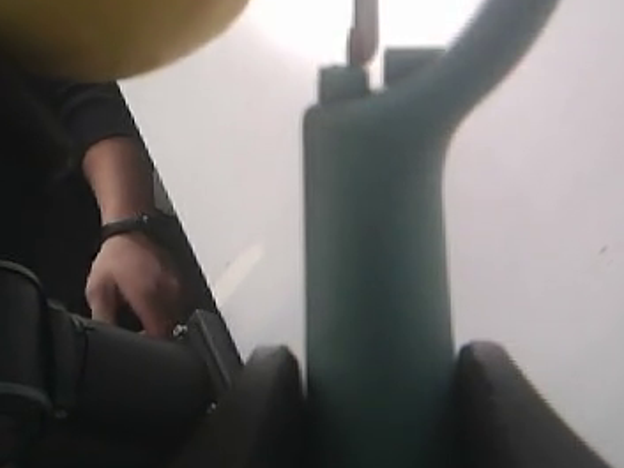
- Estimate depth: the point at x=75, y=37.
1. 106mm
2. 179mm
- 1. 106mm
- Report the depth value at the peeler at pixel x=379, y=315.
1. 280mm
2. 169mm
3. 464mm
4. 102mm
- 4. 102mm
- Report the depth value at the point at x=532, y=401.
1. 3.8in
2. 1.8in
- 1. 3.8in
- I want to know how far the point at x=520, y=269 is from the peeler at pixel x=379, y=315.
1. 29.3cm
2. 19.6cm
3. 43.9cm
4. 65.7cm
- 1. 29.3cm
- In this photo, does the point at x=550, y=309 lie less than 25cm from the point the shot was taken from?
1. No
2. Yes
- 1. No
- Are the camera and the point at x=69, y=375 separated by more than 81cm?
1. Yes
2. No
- 2. No
